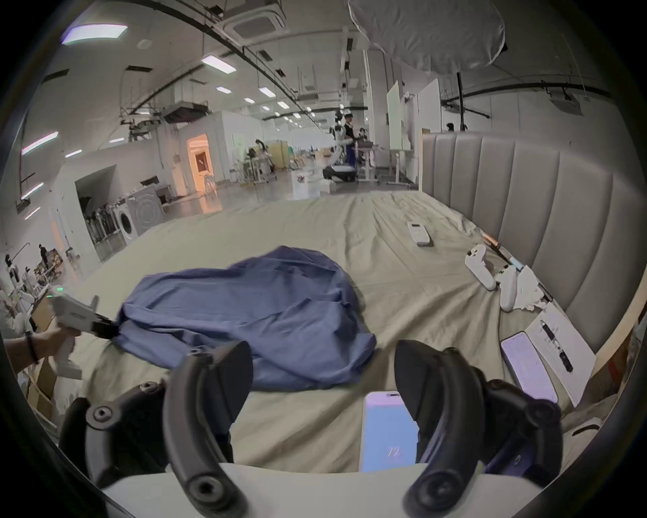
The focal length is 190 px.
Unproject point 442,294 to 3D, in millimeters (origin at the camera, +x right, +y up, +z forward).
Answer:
(228, -68, 320)

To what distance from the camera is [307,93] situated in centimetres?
546.9

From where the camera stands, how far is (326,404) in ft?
0.626

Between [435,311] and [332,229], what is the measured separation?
412 millimetres

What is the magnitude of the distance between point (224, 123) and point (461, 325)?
797.0cm

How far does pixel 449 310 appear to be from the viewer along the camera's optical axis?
0.945 feet

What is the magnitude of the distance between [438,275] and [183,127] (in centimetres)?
896.9

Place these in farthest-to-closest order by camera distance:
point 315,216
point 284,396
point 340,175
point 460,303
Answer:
point 340,175 > point 315,216 > point 460,303 > point 284,396

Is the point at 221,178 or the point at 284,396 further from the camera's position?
the point at 221,178

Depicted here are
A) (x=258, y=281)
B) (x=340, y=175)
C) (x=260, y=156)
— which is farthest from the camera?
(x=260, y=156)

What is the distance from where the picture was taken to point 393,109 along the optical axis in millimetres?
3069

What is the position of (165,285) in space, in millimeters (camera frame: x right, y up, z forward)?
(-433, -73, 404)

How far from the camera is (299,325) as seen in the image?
0.983 ft

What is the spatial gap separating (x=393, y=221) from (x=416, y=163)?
3210 millimetres

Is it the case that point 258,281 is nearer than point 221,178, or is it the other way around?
point 258,281

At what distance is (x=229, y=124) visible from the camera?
5422 mm

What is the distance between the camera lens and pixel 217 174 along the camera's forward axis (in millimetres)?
6012

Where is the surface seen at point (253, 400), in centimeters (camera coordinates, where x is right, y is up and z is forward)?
(-9.2, -18.6, 19.6)

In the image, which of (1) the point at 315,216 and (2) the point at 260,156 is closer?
(1) the point at 315,216

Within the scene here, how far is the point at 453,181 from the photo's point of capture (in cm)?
64.3

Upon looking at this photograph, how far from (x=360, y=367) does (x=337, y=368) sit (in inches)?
1.24

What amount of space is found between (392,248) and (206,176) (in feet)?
24.019

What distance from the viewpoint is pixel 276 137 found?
6266mm
